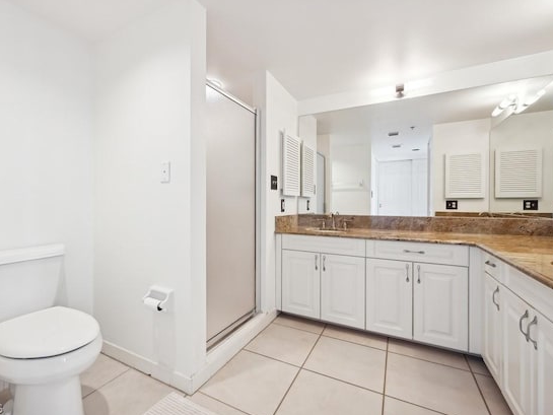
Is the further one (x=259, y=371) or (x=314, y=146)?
(x=314, y=146)

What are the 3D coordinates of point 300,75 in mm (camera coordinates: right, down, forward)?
(199, -1130, 2445)

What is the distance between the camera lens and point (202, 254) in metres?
1.62

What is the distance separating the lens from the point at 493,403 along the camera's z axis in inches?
61.7

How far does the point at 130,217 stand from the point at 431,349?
224 cm

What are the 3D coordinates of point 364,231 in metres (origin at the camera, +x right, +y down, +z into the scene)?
(0.74, 0.21, 2.49)

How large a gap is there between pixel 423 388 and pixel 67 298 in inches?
87.8

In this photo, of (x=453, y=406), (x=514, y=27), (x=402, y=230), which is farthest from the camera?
(x=402, y=230)

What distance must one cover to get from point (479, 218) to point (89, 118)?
3014 mm

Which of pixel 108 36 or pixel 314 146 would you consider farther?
pixel 314 146

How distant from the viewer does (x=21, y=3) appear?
1.51 meters

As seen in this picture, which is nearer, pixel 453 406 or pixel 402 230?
pixel 453 406

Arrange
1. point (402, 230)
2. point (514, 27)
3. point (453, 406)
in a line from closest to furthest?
point (453, 406)
point (514, 27)
point (402, 230)

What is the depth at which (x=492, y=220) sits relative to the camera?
2329 mm

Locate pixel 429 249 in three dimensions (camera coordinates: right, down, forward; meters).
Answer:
(1.04, 0.28, 2.03)

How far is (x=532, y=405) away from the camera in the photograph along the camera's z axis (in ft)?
3.96

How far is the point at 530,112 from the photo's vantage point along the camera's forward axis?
7.20 ft

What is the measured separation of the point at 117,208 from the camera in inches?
70.1

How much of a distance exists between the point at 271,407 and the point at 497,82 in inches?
106

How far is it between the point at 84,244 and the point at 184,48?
4.67 feet

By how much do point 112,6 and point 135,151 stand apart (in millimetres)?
825

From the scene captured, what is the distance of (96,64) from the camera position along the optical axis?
188cm

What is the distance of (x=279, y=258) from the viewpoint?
2.55 metres
